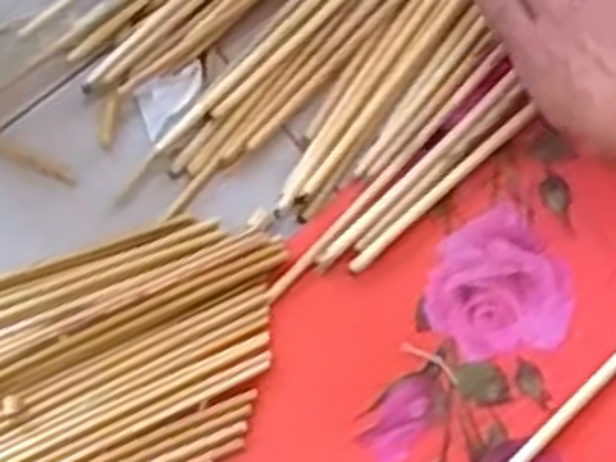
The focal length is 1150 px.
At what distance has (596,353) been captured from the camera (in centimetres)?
66.1

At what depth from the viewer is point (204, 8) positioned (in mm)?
694

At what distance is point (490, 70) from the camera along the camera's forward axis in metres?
0.70

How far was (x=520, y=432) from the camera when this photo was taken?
2.139ft

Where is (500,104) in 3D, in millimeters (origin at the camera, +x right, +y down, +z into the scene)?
(111, -73, 695)

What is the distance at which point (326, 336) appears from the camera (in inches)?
25.64

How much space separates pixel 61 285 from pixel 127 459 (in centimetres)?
10.5

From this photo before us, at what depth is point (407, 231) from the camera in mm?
674

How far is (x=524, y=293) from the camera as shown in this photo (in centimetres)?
67.3

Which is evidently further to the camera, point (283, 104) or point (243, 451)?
point (283, 104)

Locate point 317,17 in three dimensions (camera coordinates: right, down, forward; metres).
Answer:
(0.005, -0.128, 0.707)

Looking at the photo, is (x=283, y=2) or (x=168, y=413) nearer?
(x=168, y=413)

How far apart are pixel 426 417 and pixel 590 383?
9.3 cm

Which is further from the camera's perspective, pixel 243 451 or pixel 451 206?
pixel 451 206

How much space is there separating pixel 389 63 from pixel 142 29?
0.488ft

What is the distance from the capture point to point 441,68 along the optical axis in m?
0.71

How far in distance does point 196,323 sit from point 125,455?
8.3cm

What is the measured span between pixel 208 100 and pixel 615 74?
22.6cm

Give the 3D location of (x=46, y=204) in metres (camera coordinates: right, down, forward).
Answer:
(-0.152, -0.016, 0.664)

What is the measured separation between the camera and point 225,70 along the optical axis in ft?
2.27
